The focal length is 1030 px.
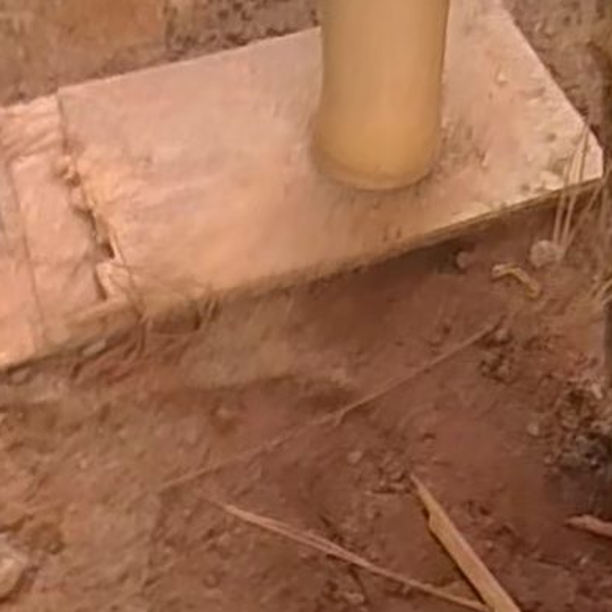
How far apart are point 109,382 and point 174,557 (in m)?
0.095

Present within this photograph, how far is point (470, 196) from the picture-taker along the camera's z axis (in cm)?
55.0

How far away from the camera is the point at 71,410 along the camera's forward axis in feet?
1.650

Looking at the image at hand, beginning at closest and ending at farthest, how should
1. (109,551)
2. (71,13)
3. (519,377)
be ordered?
(109,551)
(519,377)
(71,13)

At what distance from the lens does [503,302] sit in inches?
21.06

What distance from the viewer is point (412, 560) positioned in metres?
0.465

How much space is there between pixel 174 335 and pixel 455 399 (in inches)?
5.61

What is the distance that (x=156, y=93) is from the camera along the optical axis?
23.22 inches

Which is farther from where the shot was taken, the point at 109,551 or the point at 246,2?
the point at 246,2

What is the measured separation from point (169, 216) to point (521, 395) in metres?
0.200

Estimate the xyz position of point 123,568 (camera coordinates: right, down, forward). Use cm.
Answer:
(-8.2, 11.9, 46.2)

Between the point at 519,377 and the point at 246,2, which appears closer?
the point at 519,377

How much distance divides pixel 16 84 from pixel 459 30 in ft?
0.877

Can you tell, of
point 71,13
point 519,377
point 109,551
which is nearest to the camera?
point 109,551

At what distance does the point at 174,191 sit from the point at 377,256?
114 millimetres

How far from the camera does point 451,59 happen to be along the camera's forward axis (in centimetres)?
60.8

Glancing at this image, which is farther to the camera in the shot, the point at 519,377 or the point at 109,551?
the point at 519,377

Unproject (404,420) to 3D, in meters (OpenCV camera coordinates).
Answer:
(0.047, 0.055, 0.503)

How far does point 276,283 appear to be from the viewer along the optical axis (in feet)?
1.735

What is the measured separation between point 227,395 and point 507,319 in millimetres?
146

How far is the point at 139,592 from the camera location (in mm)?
458

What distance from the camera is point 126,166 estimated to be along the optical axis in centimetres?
55.6

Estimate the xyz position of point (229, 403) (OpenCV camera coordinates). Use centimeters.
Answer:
(-3.8, 4.8, 50.8)
